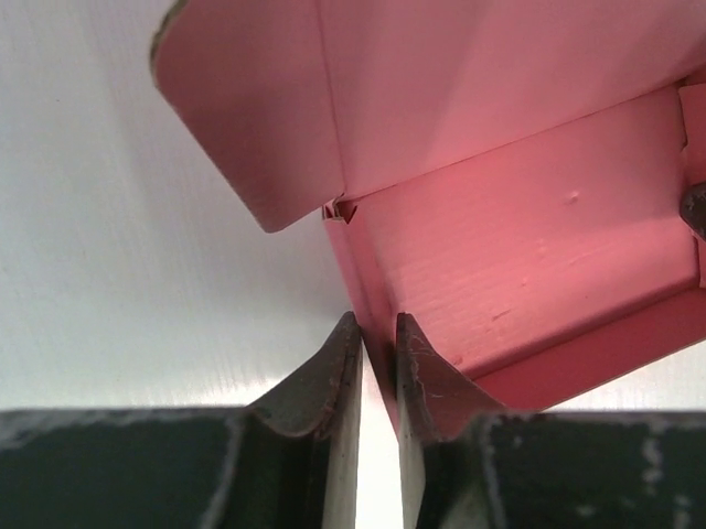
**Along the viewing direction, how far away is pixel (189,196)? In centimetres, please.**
~14.0 centimetres

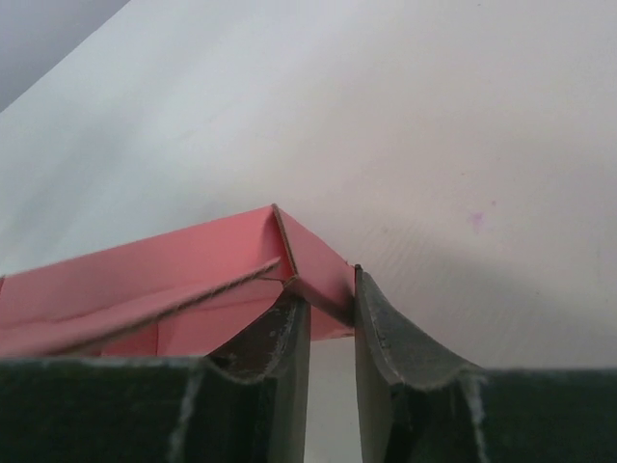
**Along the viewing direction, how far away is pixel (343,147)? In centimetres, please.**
~25.2 centimetres

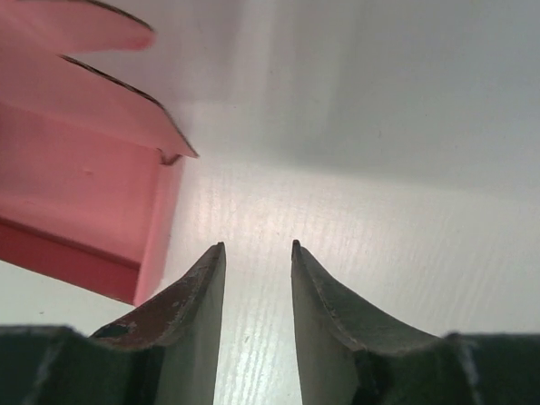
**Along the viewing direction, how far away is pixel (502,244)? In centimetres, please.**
~18.2 centimetres

